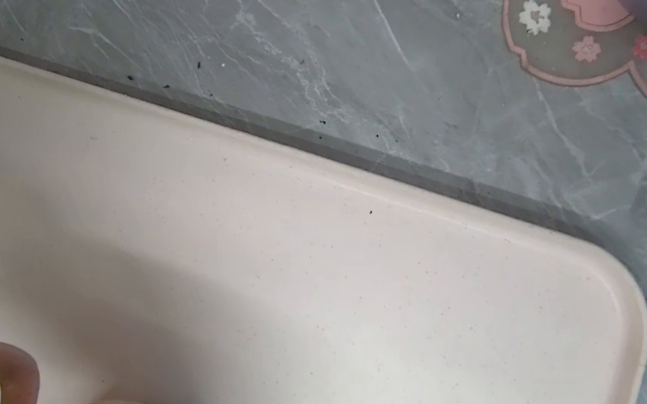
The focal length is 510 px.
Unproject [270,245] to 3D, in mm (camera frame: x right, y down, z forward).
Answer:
(-22, 18, 245)

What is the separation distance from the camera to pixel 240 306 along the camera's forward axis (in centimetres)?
24.8

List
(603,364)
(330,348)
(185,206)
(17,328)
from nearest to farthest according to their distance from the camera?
(603,364)
(330,348)
(185,206)
(17,328)

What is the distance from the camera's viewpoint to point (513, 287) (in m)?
0.21

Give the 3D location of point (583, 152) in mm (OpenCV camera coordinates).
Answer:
(114, -20, 211)

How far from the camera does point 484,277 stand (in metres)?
0.22

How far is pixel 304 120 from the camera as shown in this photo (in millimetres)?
246

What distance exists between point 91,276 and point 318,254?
0.11 meters

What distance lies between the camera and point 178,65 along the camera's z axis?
0.26 meters

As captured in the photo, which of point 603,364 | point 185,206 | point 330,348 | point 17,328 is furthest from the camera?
point 17,328

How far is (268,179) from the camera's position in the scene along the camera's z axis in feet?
0.81

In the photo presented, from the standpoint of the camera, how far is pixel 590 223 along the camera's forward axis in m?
0.21

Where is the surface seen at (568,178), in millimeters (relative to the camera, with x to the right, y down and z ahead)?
(108, -10, 212)

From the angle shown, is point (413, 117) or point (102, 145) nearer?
point (413, 117)

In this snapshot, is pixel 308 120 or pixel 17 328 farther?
pixel 17 328

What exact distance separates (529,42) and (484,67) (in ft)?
0.07

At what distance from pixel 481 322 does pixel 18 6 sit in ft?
0.91

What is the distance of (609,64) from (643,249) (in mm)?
76

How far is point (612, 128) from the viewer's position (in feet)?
0.68

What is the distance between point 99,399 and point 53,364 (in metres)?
0.03

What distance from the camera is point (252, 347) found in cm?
24.6

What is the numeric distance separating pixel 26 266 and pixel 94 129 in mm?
71
